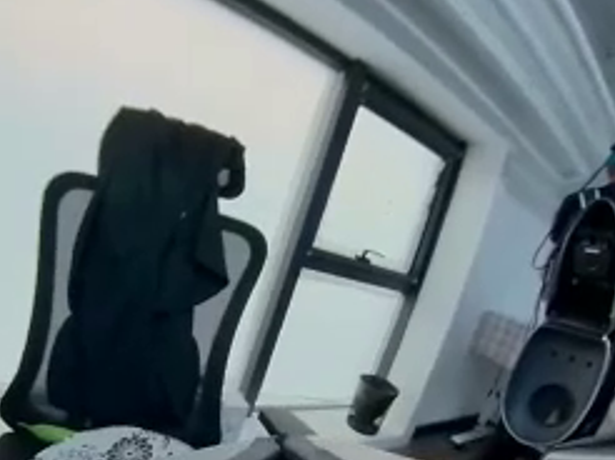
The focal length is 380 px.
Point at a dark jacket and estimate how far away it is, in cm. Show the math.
Location: (146, 256)
Edges: (73, 268), (225, 282)
Span in pixels = sqrt((225 - 73)**2 + (282 - 268)**2) = 153 px
True span ~ 32.8 cm
Depth = focal length * true span / span in pixels = 380 * 32.8 / 153 = 81.5 cm
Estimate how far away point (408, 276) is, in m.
2.076
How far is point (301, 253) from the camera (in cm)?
161.3
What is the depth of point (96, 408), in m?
0.716
